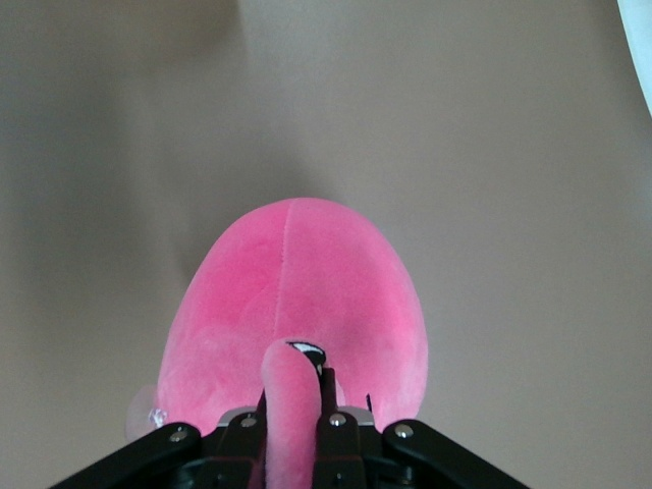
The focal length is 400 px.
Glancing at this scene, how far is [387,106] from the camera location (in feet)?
1.25

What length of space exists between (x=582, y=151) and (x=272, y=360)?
38.7cm

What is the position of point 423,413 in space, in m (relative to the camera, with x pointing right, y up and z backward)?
(0.088, -0.156, -0.366)

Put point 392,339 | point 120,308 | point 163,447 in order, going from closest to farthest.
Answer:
point 163,447 → point 392,339 → point 120,308

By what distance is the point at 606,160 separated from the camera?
1.264ft

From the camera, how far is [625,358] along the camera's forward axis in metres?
0.38

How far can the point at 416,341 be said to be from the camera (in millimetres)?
220

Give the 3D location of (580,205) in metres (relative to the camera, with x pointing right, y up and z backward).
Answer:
(0.246, 0.040, -0.382)

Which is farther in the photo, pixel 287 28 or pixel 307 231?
pixel 287 28

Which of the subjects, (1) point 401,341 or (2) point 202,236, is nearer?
(1) point 401,341

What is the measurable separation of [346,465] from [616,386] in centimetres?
40.1

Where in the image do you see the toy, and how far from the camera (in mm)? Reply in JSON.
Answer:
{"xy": [306, 306], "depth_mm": 197}

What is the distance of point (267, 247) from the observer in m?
0.21

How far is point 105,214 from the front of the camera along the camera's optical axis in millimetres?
370

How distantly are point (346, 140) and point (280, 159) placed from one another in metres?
0.07

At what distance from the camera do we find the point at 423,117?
382mm

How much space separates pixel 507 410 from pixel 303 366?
1.017ft

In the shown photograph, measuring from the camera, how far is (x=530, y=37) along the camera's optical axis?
38.9 cm
